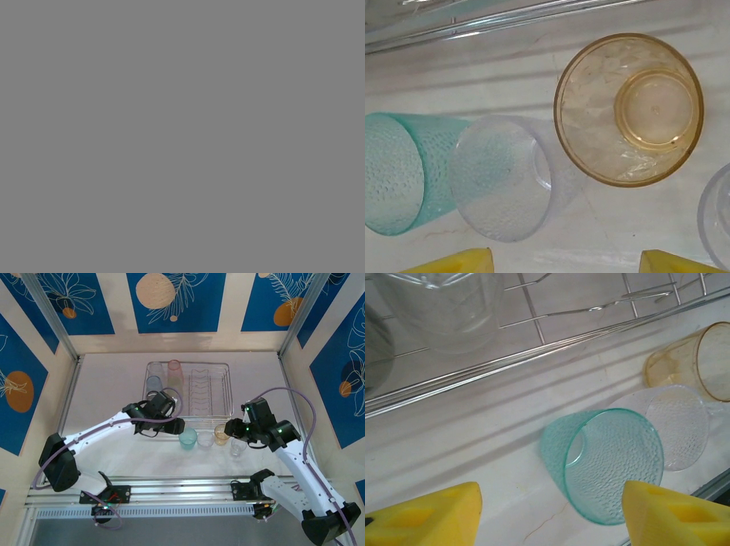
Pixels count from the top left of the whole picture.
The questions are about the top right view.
1. You're trying to reach the amber cup seen at (629, 110). Move left or right?
For the amber cup seen at (629, 110), it's right.
2. How far is it, along the gripper's heading, from the fingertips to the amber cup seen at (629, 110)? Roughly is fine.
6 in from the fingertips.
